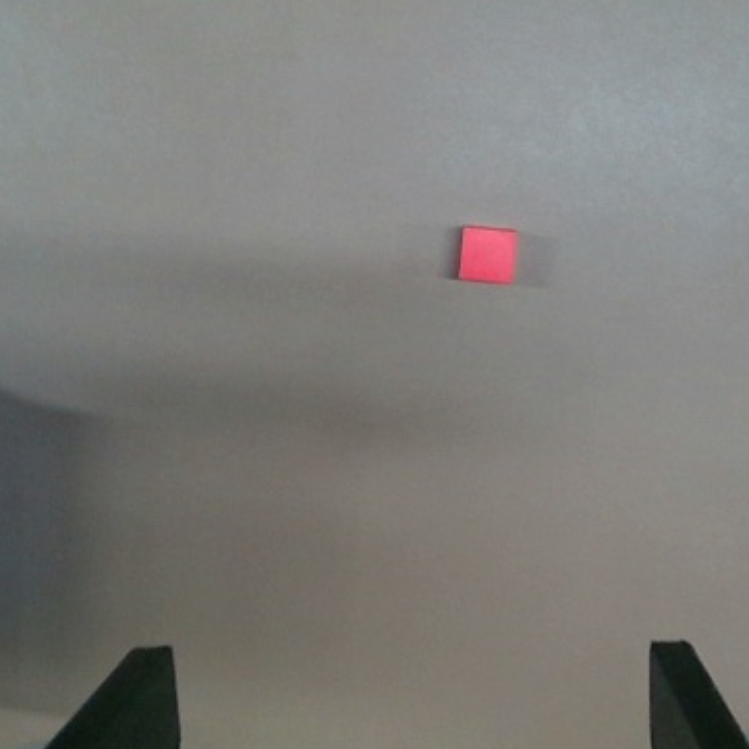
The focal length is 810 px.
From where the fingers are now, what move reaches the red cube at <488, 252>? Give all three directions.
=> 2.9cm right / 9.2cm up / 40.6cm forward
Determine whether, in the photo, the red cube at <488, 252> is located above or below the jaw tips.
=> above
